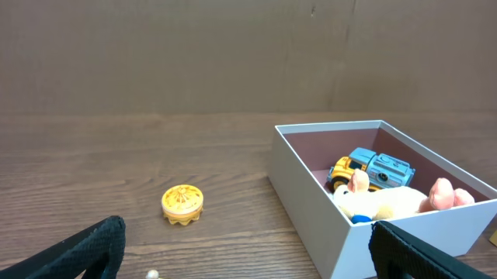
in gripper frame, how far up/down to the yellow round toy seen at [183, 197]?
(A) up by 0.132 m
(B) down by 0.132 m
B
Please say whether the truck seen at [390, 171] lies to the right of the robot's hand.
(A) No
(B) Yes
B
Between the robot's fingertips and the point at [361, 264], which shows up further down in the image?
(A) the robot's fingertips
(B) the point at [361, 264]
B
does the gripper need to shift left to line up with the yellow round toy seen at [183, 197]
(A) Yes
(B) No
A
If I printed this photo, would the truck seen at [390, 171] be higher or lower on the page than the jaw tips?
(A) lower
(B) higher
B
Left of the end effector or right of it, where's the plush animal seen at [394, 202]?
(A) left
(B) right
B
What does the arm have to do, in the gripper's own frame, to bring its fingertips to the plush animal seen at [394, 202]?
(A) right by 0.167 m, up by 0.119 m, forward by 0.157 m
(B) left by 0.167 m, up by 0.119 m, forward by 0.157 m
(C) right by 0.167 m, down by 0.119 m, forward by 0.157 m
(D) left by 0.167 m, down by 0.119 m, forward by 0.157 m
C
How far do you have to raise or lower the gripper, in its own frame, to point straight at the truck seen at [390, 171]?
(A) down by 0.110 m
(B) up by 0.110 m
A
